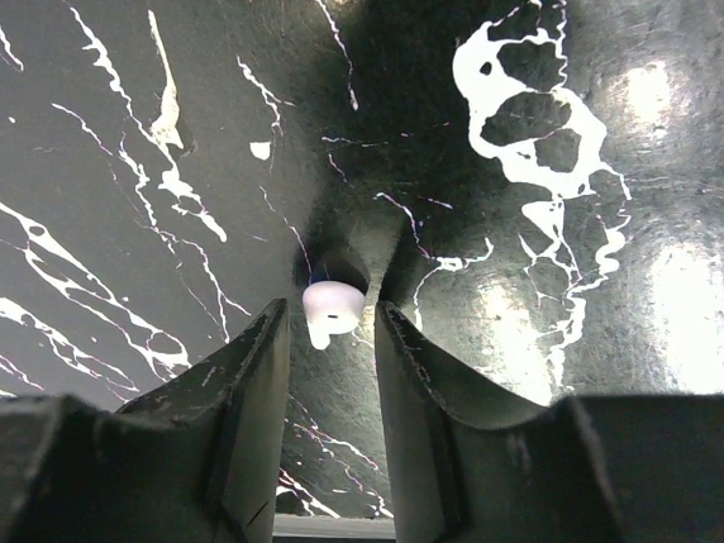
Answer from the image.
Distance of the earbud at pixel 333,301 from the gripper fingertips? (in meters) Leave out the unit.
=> 0.009
